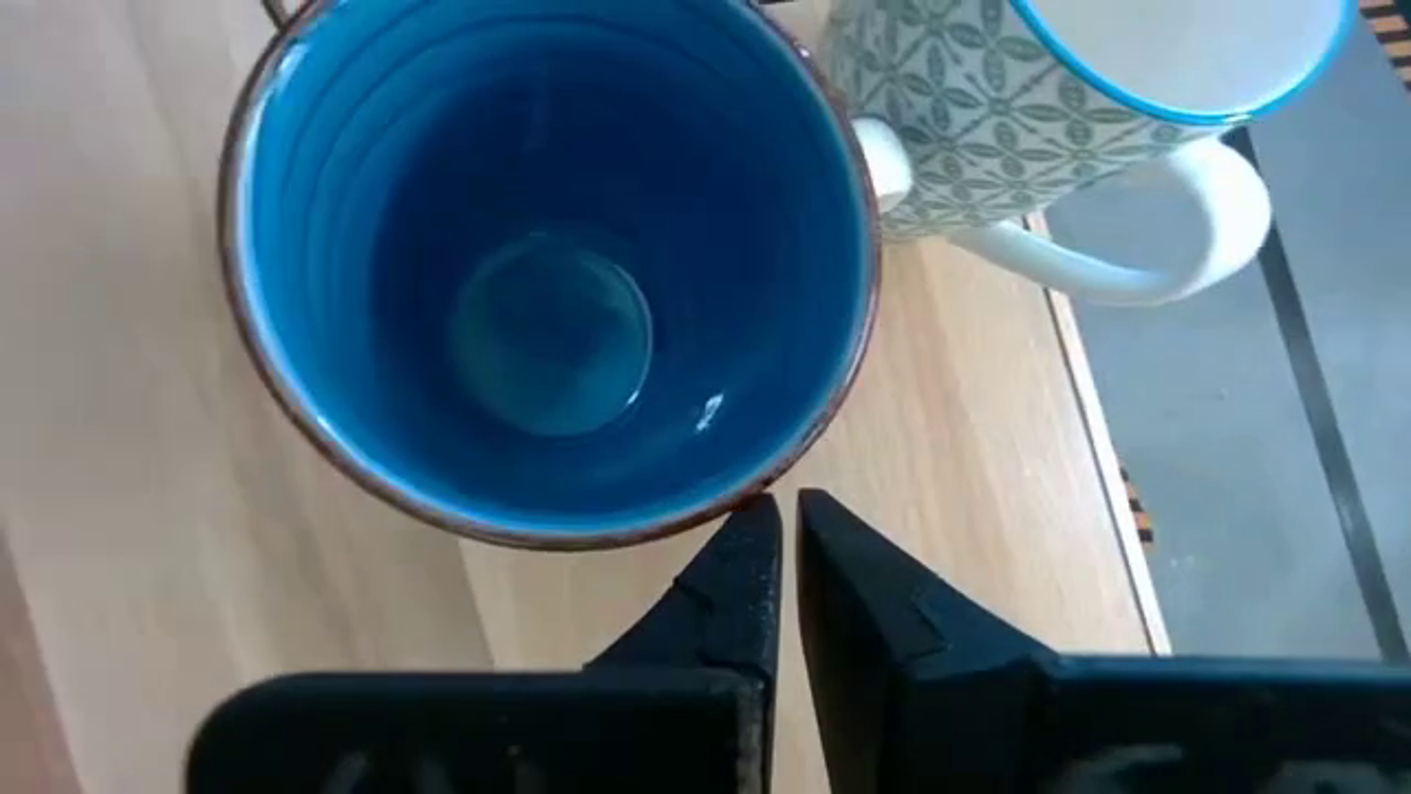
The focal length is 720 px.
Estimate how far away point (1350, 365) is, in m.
1.414
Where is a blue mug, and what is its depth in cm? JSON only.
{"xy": [541, 263], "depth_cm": 15.5}
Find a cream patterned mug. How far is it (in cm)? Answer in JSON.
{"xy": [1103, 111], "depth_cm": 12.0}
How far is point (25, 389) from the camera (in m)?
0.199
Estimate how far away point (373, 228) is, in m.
0.113
